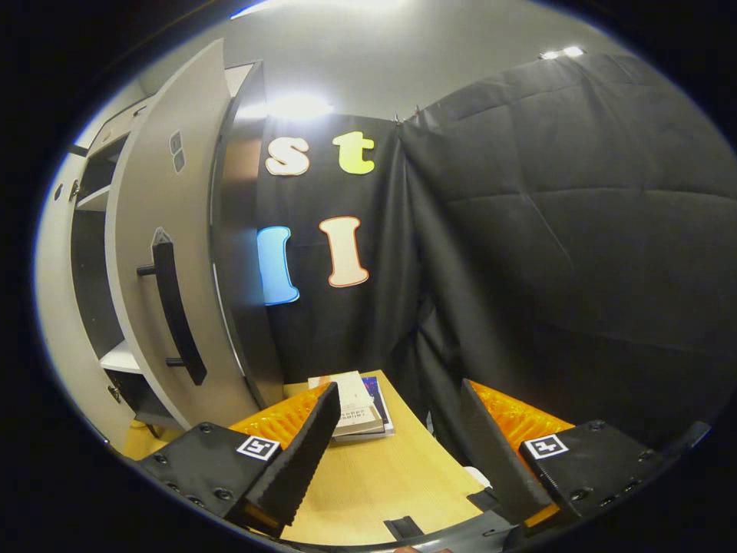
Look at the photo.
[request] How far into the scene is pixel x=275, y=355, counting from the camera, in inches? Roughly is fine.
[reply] around 28 in
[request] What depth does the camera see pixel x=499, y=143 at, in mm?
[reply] around 545 mm
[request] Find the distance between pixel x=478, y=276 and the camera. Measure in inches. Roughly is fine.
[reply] around 28 in
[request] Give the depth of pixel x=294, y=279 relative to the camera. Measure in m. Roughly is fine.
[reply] around 0.92 m
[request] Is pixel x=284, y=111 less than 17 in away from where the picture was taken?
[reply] no
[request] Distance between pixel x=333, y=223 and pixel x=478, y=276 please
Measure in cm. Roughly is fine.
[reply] around 61 cm
